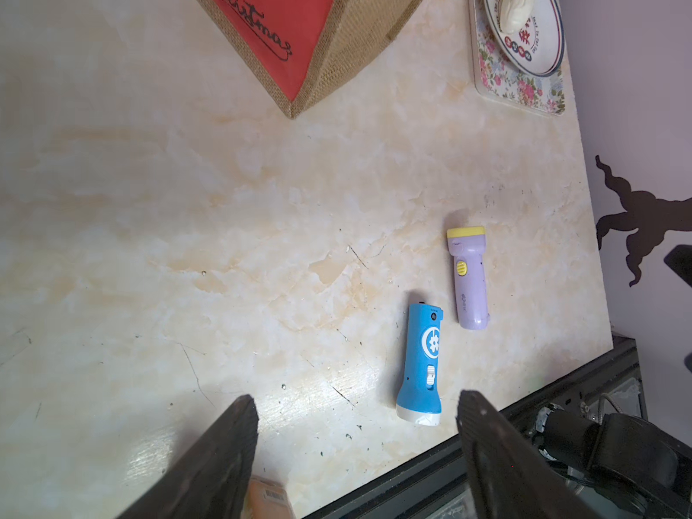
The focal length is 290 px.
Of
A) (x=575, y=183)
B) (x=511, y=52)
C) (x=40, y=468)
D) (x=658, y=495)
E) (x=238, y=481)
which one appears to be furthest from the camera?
(x=575, y=183)

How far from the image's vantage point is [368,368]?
0.327 metres

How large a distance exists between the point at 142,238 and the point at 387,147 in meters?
0.270

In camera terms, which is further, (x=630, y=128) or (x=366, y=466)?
(x=630, y=128)

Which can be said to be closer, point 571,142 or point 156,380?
point 156,380

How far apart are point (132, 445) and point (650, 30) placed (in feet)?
3.078

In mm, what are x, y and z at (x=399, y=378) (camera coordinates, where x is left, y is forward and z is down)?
(-64, 343, 130)

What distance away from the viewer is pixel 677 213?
50.1cm

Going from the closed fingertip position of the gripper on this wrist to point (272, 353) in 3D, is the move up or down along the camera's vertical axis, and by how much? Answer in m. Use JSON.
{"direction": "down", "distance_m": 0.037}

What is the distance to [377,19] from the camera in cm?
25.9

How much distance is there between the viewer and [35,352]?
0.216 meters

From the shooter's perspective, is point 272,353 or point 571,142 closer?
point 272,353

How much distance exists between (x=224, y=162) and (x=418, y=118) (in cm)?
25.0

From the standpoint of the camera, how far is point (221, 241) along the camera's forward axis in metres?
0.270

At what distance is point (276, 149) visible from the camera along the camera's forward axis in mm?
295

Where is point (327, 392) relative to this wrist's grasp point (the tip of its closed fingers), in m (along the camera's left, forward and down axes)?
(0.022, 0.208, 0.081)

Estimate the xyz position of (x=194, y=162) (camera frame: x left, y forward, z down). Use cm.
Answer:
(13.6, 26.4, -8.2)

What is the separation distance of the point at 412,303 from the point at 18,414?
0.336 m

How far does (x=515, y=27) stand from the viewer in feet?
1.396

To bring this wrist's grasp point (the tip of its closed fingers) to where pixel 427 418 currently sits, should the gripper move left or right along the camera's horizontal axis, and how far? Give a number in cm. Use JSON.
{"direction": "right", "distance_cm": 8.0}

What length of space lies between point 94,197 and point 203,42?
16.3 centimetres

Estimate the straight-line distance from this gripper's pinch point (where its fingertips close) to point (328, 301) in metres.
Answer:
0.215

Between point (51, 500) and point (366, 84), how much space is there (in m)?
0.445

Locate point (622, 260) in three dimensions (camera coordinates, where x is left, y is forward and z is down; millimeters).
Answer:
(-573, 582, 2)

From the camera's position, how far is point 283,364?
0.288 m

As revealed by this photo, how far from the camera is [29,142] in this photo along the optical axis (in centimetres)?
21.9

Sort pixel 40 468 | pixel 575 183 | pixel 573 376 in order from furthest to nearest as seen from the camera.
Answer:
pixel 575 183 → pixel 573 376 → pixel 40 468
